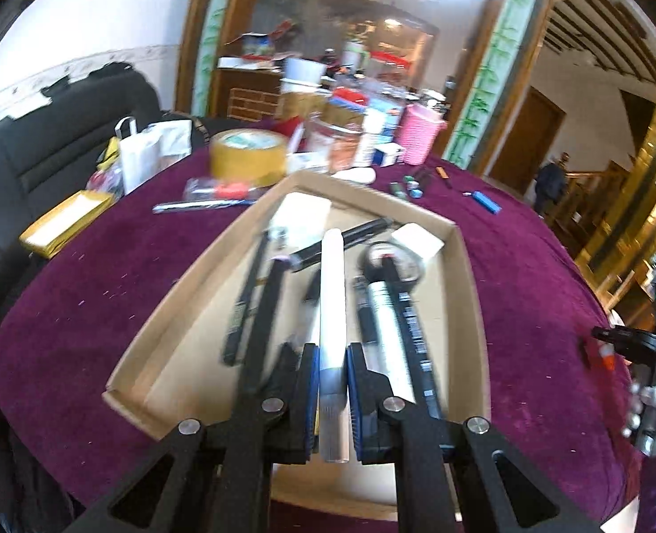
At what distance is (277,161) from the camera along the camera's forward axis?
33.0 centimetres

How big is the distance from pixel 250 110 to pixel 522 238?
1.312 m

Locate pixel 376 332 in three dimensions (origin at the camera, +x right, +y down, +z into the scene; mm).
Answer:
(35, 47, 192)

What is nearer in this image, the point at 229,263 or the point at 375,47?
the point at 229,263

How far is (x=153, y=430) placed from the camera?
9.5cm

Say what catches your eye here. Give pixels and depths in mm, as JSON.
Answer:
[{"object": "purple tablecloth", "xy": [534, 269], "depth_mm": 392}, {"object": "open cardboard tray", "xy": [472, 300], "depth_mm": 207}, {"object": "white stick", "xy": [332, 300], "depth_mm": 128}]

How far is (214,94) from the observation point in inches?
45.78

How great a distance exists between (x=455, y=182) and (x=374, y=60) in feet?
1.123

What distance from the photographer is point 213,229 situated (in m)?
0.254

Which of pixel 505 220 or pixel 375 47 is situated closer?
pixel 505 220

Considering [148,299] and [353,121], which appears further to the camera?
[353,121]

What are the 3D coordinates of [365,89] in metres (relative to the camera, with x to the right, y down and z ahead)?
(0.073, -0.355, 0.461)

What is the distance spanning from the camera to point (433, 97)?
0.477m

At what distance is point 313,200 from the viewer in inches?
10.99

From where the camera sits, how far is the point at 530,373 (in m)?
0.212

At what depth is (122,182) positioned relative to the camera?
2.245 feet

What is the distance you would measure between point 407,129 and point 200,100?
139.1 centimetres

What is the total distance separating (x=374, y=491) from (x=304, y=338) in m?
0.110
